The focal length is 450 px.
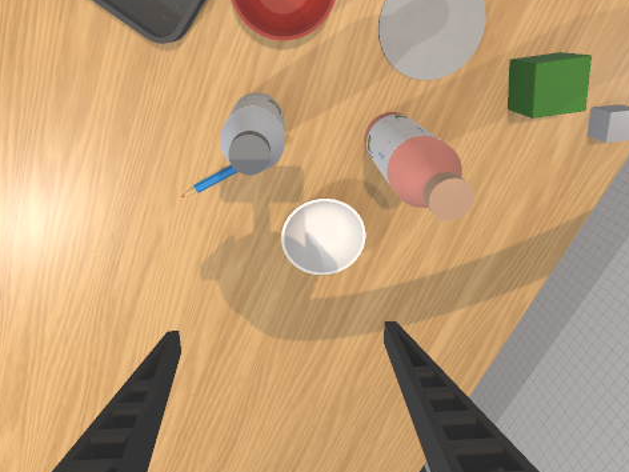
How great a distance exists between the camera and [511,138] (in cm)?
46.4

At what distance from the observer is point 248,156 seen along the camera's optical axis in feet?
1.035

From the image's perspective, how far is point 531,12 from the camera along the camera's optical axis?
0.412m

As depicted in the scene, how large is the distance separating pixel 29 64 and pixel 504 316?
581mm

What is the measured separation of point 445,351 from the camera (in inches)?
22.79

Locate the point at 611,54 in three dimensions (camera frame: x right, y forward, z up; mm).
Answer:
(285, 435, 176)

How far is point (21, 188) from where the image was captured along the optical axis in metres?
0.446

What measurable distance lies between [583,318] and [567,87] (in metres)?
0.536

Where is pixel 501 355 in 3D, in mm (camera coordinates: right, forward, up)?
(382, 959, -241)

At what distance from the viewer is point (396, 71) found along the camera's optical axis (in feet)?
1.395

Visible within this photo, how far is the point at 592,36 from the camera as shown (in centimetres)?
42.6

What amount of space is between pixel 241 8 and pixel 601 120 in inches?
14.15

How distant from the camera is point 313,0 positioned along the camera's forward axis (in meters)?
0.385

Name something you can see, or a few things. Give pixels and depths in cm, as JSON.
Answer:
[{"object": "bottle", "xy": [252, 130], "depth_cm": 32.5}, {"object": "coaster", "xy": [432, 22], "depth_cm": 40.5}, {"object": "pencil", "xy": [211, 180], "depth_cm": 44.9}]

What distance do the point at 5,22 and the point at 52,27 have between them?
0.041m
